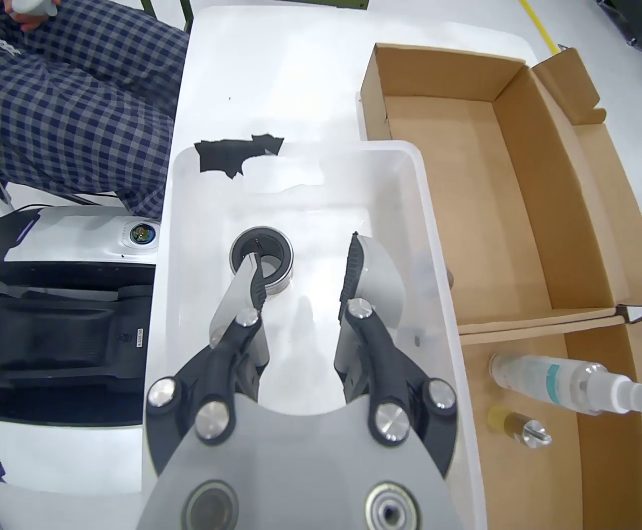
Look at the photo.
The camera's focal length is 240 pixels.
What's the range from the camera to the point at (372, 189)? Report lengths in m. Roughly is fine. 0.25 m
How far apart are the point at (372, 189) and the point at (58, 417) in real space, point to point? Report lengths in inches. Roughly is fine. 26 in
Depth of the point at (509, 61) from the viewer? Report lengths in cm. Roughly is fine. 27 cm
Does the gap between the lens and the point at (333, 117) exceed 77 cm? No
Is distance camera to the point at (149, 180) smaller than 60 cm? Yes
